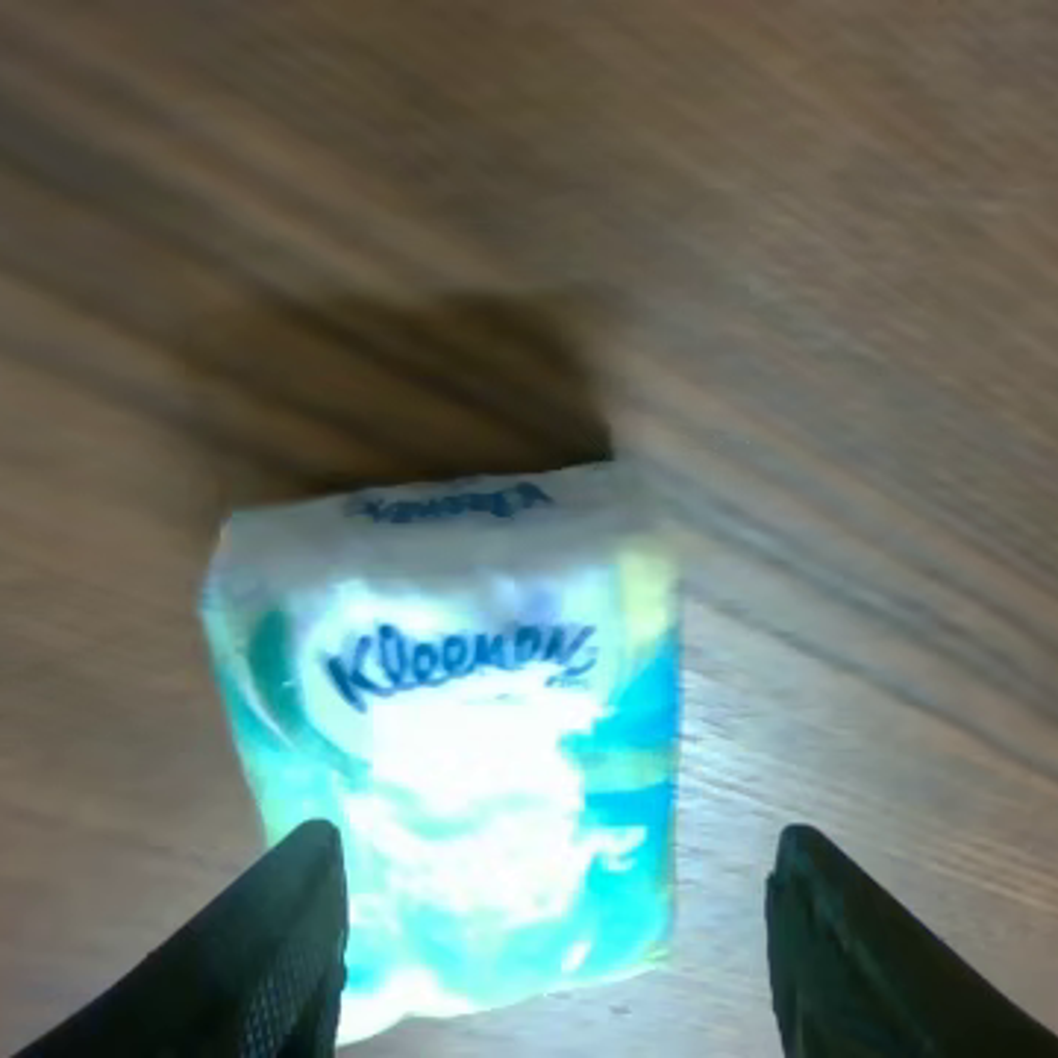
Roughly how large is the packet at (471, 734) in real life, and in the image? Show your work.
True size ≈ 6.8 cm
Edges: (414, 487), (531, 994)
Apparent size = √((531 − 414)² + (994 − 487)²) = 520 px
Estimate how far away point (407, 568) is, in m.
0.10
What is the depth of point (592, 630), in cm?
10.4
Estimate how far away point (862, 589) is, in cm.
14.8
